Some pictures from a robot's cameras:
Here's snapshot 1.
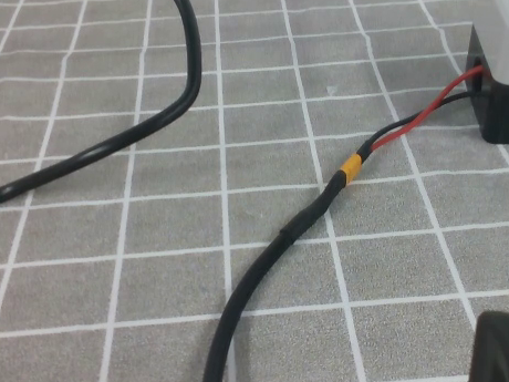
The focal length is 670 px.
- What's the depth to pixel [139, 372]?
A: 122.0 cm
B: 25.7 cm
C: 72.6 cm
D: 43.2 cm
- B: 25.7 cm
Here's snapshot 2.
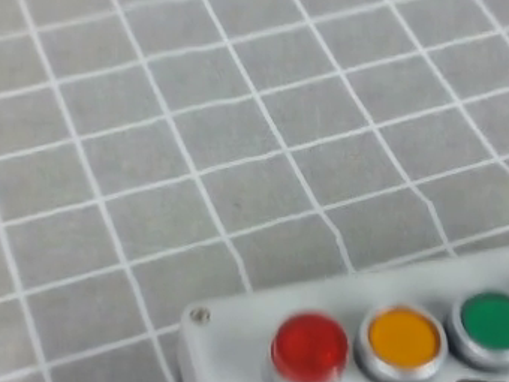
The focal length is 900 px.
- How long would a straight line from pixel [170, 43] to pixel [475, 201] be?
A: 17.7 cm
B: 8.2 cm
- A: 17.7 cm
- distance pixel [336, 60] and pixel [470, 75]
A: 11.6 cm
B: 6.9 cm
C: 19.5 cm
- B: 6.9 cm
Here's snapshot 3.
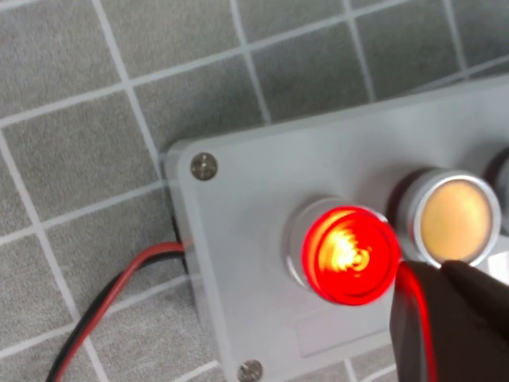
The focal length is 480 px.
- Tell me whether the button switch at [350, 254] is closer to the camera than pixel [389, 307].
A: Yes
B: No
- A: Yes
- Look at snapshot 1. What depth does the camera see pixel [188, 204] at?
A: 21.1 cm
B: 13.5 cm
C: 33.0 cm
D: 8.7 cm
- C: 33.0 cm
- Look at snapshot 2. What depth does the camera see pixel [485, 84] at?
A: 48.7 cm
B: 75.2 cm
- A: 48.7 cm
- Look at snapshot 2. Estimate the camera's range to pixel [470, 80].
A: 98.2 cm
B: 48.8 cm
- B: 48.8 cm
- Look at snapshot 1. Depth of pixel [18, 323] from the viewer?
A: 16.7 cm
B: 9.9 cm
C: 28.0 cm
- C: 28.0 cm
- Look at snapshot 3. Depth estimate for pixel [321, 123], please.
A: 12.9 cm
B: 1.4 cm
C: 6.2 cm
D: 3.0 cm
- A: 12.9 cm
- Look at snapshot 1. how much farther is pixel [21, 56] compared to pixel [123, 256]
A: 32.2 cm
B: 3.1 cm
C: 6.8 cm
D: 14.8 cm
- D: 14.8 cm
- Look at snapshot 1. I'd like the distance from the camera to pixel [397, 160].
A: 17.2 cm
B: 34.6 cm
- B: 34.6 cm
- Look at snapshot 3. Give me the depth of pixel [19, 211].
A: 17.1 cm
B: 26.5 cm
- A: 17.1 cm
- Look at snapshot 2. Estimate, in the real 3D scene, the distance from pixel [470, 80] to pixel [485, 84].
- 0.8 cm
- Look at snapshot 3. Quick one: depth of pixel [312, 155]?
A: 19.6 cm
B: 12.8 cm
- B: 12.8 cm
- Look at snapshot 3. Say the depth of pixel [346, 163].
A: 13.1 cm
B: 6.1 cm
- A: 13.1 cm
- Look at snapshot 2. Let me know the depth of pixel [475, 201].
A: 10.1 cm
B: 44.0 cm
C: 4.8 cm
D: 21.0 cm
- B: 44.0 cm
